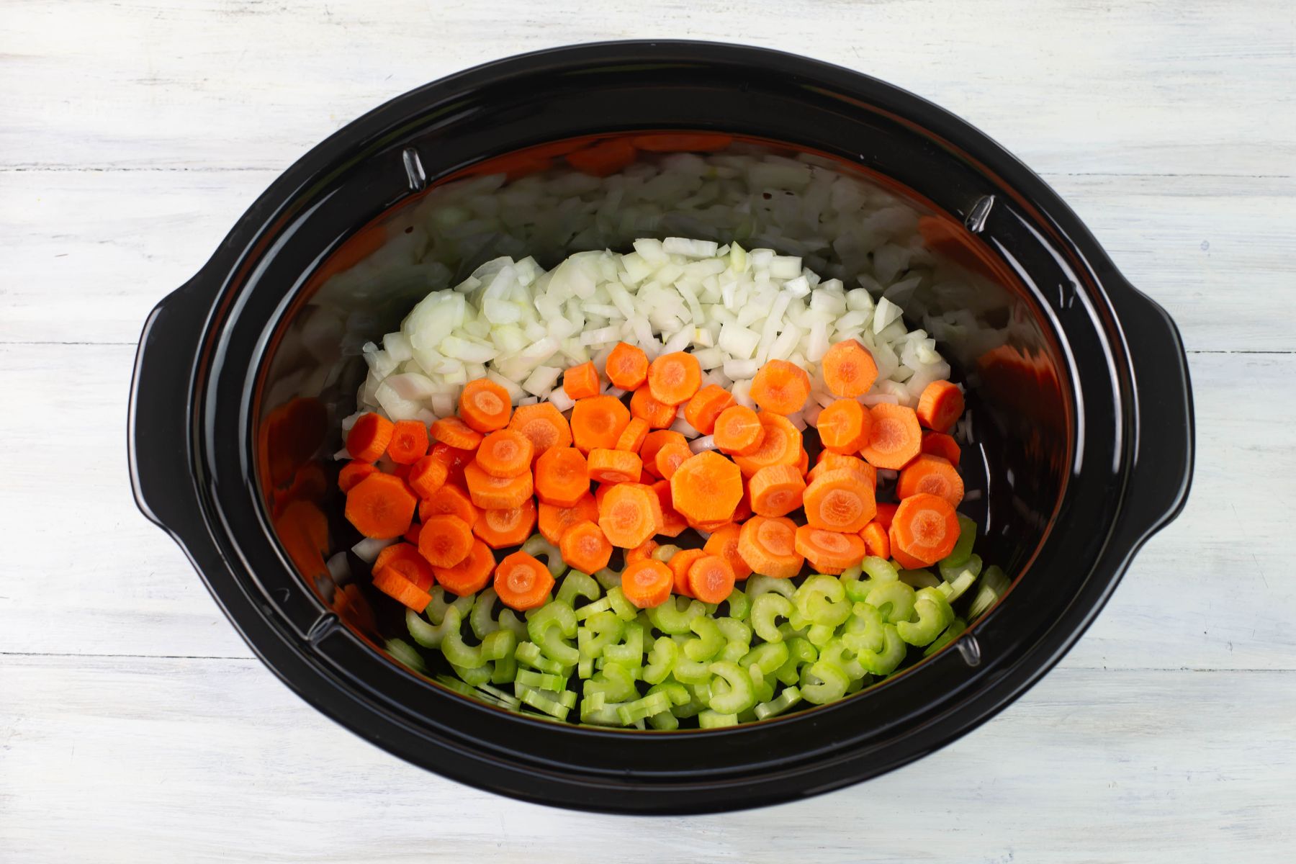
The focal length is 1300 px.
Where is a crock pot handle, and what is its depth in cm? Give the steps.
Location: (166, 408)
Edges: (158, 522), (176, 289)
Size in the image = √((176 − 158)² + (522 − 289)²) = 234 px
Real size ≈ 8.3 cm
Depth = focal length × real size ÷ size in the image = 1300 × 8.3 ÷ 234 = 46.1 cm
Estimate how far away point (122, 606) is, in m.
0.586
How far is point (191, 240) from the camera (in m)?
0.622
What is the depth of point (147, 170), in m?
0.628
